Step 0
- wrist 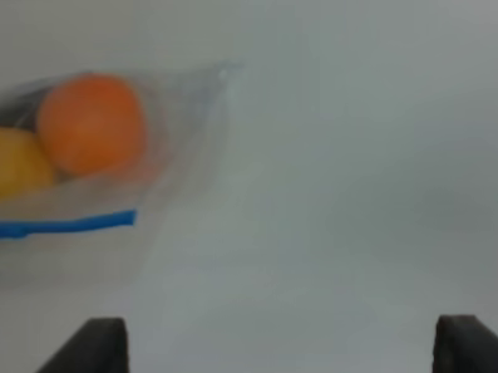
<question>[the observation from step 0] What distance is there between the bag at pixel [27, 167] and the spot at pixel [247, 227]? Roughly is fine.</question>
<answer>Roughly 0.16m in a straight line.</answer>
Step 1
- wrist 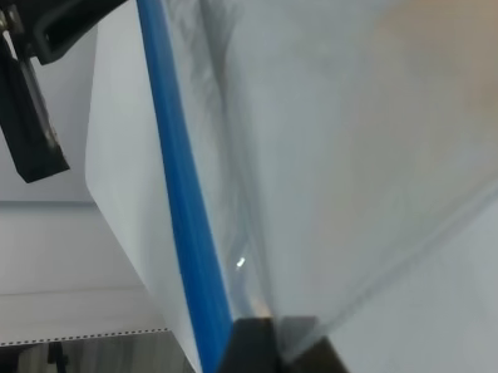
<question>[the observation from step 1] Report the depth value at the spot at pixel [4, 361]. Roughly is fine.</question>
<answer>Somewhere near 3.20m.</answer>
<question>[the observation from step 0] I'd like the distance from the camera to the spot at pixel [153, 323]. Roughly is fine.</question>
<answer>Somewhere near 0.46m.</answer>
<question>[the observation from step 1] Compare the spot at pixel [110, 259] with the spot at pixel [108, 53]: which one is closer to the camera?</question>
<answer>The spot at pixel [108, 53] is the nearer one.</answer>
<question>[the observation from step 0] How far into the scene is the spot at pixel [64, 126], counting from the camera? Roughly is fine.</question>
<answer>0.49m, roughly.</answer>
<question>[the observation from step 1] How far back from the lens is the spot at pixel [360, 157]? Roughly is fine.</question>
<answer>I'd estimate 0.32m.</answer>
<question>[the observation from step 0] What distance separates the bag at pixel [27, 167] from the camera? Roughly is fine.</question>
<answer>I'd estimate 0.51m.</answer>
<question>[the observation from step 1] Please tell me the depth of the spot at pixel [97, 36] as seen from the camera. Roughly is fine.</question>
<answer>I'd estimate 0.73m.</answer>
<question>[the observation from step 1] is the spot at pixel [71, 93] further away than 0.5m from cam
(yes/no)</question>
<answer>yes</answer>
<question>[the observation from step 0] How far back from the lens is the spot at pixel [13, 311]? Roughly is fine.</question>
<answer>The depth is 0.50m.</answer>
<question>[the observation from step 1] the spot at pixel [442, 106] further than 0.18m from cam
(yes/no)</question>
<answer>yes</answer>
